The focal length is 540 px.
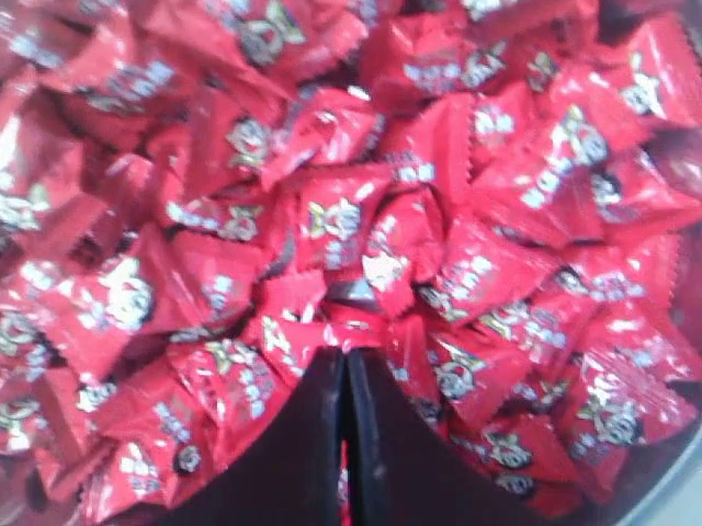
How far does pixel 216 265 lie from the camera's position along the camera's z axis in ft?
0.495

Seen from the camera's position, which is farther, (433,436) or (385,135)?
(385,135)

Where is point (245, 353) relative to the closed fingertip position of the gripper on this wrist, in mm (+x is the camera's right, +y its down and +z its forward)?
(-30, 1, 36)

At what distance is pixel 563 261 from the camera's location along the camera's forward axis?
0.166 meters

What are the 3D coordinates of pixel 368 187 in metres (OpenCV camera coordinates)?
(0.005, -0.014, 0.141)

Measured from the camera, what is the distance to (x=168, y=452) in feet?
0.516

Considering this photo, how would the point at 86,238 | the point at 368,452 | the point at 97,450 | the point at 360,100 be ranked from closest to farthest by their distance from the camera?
the point at 368,452
the point at 360,100
the point at 86,238
the point at 97,450

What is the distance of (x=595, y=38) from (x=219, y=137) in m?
0.095

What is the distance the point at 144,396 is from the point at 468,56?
0.419 ft

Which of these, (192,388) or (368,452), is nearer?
(368,452)

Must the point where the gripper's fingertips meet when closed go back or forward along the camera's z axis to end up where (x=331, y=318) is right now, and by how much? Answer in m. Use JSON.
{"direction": "forward", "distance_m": 0.043}

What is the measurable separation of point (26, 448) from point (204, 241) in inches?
2.97

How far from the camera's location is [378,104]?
0.129 meters

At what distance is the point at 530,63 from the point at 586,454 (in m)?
0.112

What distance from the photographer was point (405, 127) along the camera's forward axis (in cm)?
14.0

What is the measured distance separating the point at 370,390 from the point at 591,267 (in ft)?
0.325

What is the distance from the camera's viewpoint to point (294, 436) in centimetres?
7.9

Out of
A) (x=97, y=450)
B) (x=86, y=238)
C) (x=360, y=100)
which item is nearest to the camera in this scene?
(x=360, y=100)

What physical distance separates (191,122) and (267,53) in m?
0.023

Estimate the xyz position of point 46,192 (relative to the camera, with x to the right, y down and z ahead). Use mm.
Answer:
(-68, -11, 122)

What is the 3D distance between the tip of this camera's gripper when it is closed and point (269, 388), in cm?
4.5

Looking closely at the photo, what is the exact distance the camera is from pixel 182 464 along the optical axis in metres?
0.160

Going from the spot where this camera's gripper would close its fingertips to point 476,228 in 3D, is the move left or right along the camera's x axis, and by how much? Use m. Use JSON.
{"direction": "right", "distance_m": 0.036}

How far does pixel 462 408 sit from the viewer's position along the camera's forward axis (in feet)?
0.537

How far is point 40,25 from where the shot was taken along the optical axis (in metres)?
0.119

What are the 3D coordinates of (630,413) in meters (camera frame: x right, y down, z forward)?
(0.079, 0.049, 0.153)

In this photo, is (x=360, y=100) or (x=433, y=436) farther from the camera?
(x=360, y=100)
